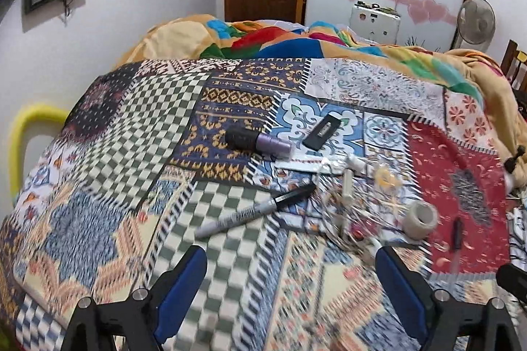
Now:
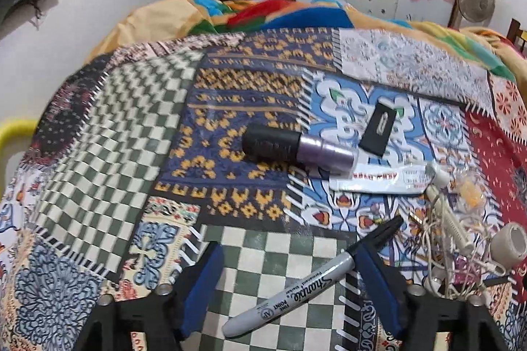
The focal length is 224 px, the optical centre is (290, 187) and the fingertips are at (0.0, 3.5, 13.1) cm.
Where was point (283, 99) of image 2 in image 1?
[257, 111]
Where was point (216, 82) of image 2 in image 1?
[215, 97]
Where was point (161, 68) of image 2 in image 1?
[178, 83]
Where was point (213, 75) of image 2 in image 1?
[214, 92]
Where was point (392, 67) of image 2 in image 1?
[346, 88]
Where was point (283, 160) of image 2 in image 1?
[249, 149]
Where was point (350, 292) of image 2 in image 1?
[272, 223]
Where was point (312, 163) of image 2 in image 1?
[265, 151]
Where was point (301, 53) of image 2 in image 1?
[276, 79]
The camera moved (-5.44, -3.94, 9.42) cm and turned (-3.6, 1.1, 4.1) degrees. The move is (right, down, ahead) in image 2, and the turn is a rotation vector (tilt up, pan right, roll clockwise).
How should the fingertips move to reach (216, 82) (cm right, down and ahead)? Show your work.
Match in image 1: (215, 97)
Lens distortion: too large to triangulate
Depth ~ 20.5 cm
Right of the camera ~ -7.7 cm
Down from the camera ~ -11.0 cm
Offset = (right, down, depth) - fingertips = (-7.7, -11.0, 20.5) - (0.0, 3.5, 13.1) = (-7.7, -14.5, 7.4) cm
Would closing now pinch that exact spot? no
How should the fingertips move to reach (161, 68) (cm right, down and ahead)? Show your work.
Match in image 1: (178, 83)
Lens distortion: too large to triangulate
Depth ~ 21.0 cm
Right of the camera ~ -15.7 cm
Down from the camera ~ -14.4 cm
Offset = (right, down, depth) - fingertips = (-15.7, -14.4, 21.0) - (0.0, 3.5, 13.1) = (-15.7, -17.9, 7.9) cm
Would closing now pinch that exact spot? no
